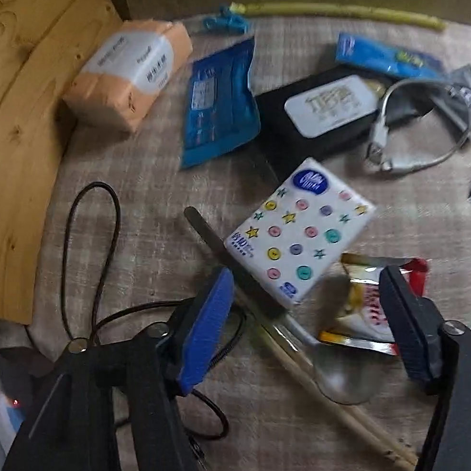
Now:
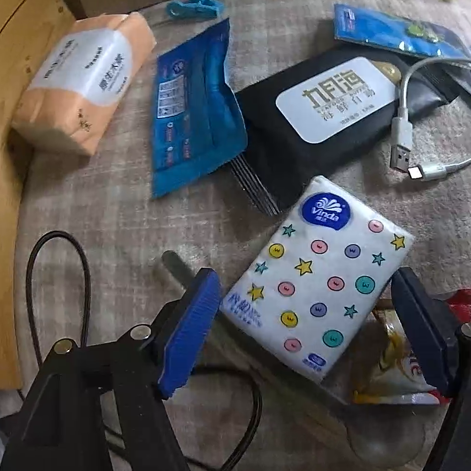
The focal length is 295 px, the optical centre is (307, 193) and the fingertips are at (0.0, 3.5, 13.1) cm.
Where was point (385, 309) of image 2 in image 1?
[352, 263]
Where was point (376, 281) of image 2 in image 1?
[341, 234]
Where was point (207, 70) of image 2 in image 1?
[233, 76]
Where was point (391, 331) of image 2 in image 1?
[355, 281]
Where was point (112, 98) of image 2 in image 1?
[154, 89]
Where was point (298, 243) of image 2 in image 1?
[287, 201]
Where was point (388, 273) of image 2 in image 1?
[352, 231]
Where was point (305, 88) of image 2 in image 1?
[307, 97]
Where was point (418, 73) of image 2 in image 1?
[400, 91]
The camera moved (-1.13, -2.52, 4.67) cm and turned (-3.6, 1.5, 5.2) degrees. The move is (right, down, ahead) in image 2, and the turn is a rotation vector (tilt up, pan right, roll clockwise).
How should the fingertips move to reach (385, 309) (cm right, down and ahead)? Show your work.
In image 1: (352, 263)
Lens distortion: too large to triangulate
Depth by eye: about 12.5 cm
Right of the camera: about 3.6 cm
Down from the camera: about 5.3 cm
Offset = (right, down, depth) - fingertips = (3.6, 5.3, 12.5) - (0.0, 3.5, 13.1) = (3.6, 1.8, -0.6) cm
Would the fingertips close on that exact spot? maybe
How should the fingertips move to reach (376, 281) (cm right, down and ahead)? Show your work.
In image 1: (341, 234)
Lens distortion: small
Corrected for the turn = (341, 234) rotated by (3.6, -1.5, -5.2) degrees = (336, 212)
Disparity in y = 212 - 281 = -69 px
Pixels from centre = 212 - 193 = 19 px
Depth = (focal length * move down - pixels from centre * move ahead) / disparity = (295 * (-2.52) - 19 * 4.67) / (-69) = (-743.4 - 88.73) / (-69) = -832.13 / (-69) = 12.1 cm
Right of the camera: about 3.0 cm
Down from the camera: about 3.8 cm
Offset = (right, down, depth) - fingertips = (3.0, 3.8, 12.1) - (0.0, 3.5, 13.1) = (3.0, 0.3, -1.0) cm
Would the fingertips close on that exact spot? maybe
